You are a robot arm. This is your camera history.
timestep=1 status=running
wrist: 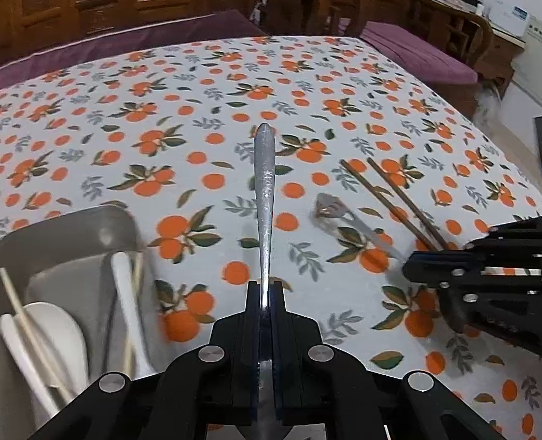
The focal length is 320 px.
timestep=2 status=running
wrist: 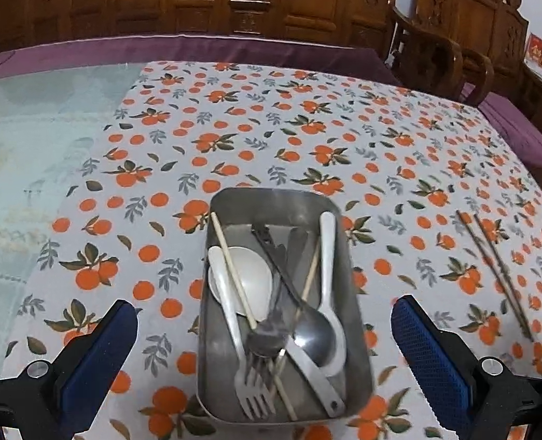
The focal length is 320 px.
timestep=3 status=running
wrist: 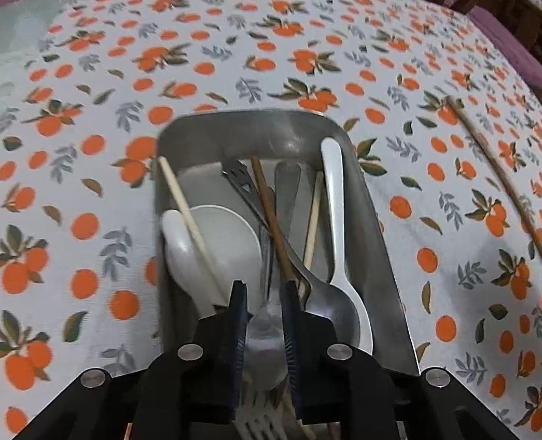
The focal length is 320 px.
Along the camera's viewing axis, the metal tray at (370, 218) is 18.2 centimeters out.
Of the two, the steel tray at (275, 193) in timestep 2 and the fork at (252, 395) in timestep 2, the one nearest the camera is the fork.
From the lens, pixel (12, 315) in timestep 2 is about 23.0 centimeters away.
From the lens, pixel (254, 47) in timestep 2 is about 101.3 centimeters away.
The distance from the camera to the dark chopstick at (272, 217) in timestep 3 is 21.5 centimeters.
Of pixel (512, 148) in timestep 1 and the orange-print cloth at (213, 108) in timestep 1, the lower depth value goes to the orange-print cloth at (213, 108) in timestep 1.
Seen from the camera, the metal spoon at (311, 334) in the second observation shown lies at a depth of 25.5 centimeters.
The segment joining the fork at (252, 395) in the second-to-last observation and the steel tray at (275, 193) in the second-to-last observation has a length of 18.7 centimeters.
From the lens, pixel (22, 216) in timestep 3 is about 19.2 centimeters away.
